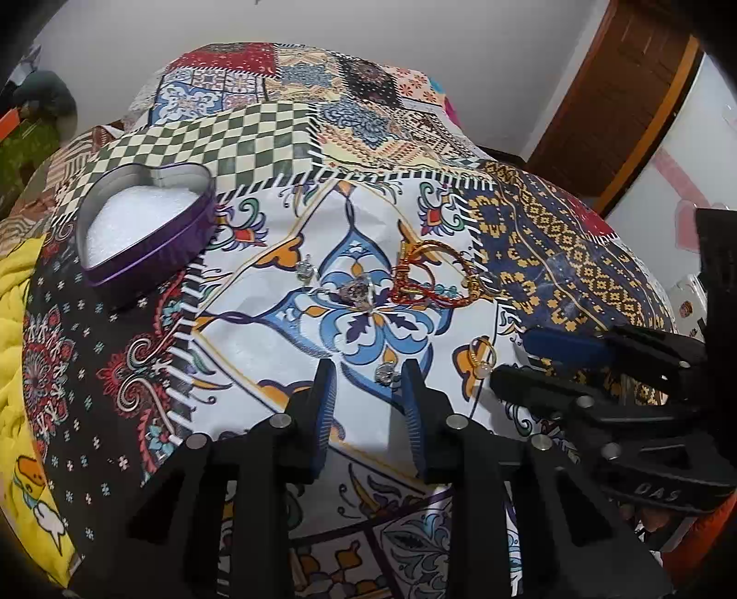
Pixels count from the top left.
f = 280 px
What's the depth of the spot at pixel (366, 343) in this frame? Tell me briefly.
13.8 centimetres or so.
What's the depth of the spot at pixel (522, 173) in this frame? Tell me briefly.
26.1 centimetres or so.
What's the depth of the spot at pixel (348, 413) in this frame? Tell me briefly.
11.6 centimetres or so.
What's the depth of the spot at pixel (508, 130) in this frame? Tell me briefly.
165.1 centimetres or so.
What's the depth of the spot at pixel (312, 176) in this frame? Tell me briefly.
17.6 centimetres or so.
